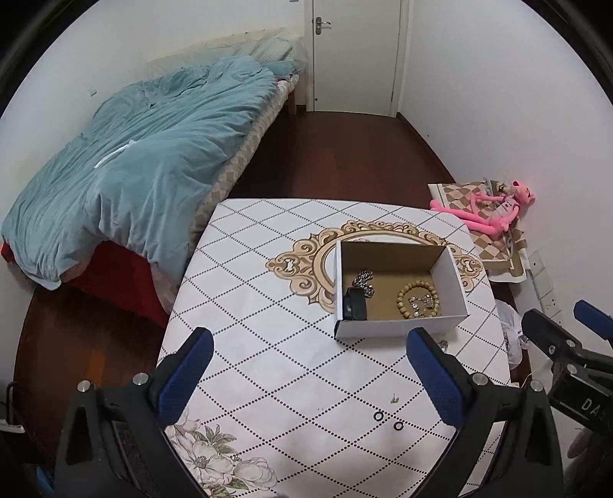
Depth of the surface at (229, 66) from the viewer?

112.6 cm

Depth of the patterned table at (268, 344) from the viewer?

30.9 cm

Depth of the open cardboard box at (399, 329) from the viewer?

28.2 cm

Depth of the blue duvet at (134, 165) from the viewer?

33.2 cm

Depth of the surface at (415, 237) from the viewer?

42.7 cm

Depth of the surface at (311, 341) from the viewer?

31.2 cm

